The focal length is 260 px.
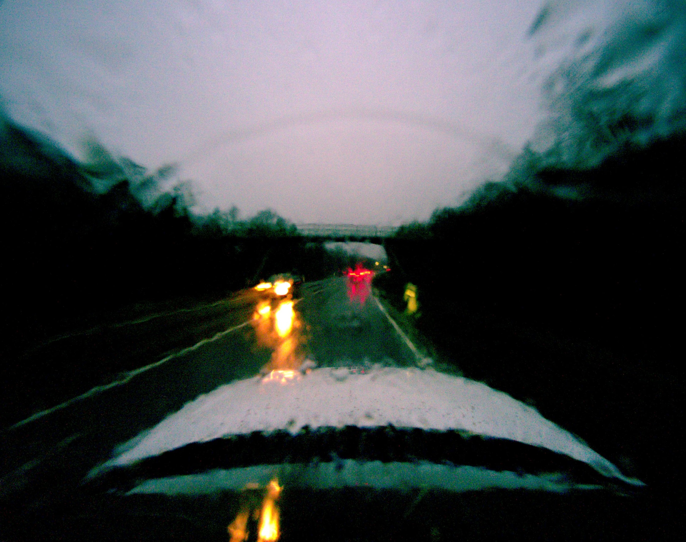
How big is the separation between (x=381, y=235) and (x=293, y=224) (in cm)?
1083

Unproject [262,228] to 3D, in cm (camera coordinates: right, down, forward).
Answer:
(-984, -467, 2947)

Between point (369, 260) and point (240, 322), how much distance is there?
40.9 meters

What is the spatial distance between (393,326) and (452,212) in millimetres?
11782

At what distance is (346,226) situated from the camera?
3009 centimetres

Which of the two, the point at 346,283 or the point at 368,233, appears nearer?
the point at 368,233

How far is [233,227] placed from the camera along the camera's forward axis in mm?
28240

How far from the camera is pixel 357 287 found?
3417 centimetres

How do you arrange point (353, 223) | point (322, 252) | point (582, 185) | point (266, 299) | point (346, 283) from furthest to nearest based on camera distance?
point (322, 252)
point (346, 283)
point (353, 223)
point (266, 299)
point (582, 185)

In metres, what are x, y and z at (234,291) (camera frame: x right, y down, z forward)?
(-8.70, 1.67, 19.72)

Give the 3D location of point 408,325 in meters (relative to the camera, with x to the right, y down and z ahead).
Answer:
(1.74, 1.58, 7.40)

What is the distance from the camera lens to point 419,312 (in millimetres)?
9044

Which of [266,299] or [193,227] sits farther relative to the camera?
[193,227]

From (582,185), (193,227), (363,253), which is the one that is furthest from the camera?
(363,253)

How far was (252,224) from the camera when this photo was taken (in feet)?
86.0

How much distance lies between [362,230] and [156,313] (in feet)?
77.0

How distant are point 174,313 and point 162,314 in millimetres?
493

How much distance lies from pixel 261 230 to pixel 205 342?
25.5 metres

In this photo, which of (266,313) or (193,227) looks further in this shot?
(193,227)

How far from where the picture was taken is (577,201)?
785cm

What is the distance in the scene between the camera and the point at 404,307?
29.4 feet

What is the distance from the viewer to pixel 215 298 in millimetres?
15094

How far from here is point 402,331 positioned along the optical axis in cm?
633
